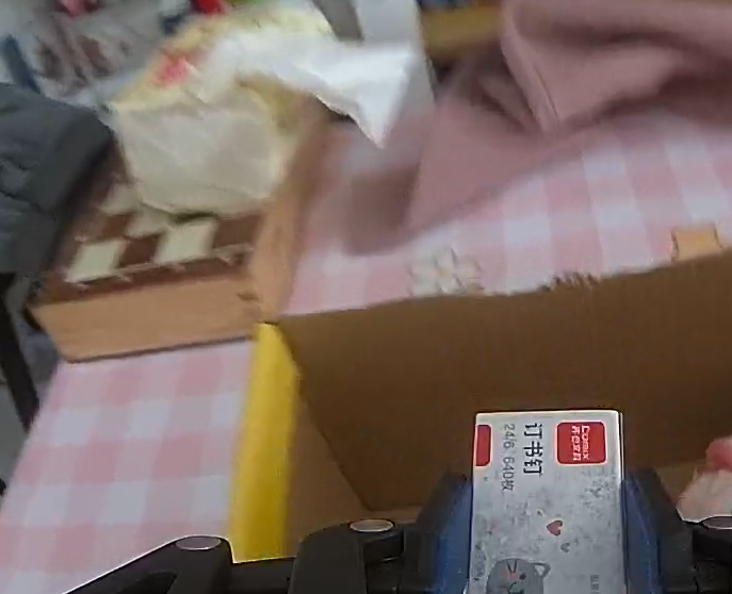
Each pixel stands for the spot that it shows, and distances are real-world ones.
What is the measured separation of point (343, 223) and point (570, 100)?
15.6 cm

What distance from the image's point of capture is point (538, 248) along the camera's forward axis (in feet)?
1.404

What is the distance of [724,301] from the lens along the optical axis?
0.240 meters

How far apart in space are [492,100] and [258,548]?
34.4 cm

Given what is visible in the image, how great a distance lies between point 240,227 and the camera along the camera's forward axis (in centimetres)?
43.3

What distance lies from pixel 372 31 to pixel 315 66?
0.521 feet

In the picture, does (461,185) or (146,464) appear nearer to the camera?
(146,464)

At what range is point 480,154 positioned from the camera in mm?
456

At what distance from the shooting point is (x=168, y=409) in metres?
0.415

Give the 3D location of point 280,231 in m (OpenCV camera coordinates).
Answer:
(-0.050, -0.037, 0.457)

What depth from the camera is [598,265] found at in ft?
1.329

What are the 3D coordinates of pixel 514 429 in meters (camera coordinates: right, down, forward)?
(0.028, 0.026, 0.151)

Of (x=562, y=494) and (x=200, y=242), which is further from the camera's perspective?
(x=200, y=242)

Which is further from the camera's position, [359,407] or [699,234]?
[699,234]

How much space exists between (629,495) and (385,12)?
0.460 metres

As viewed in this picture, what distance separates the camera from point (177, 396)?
0.421 metres

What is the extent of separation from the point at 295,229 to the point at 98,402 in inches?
6.18

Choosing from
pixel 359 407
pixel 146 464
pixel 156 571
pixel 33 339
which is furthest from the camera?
pixel 33 339

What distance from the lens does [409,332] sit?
0.259 meters

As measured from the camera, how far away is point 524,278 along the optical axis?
414 millimetres

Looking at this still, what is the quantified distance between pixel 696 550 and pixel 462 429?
0.193 metres

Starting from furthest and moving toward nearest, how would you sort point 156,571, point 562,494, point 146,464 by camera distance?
point 146,464
point 562,494
point 156,571

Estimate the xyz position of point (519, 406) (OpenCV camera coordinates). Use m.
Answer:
(0.054, 0.039, 0.278)
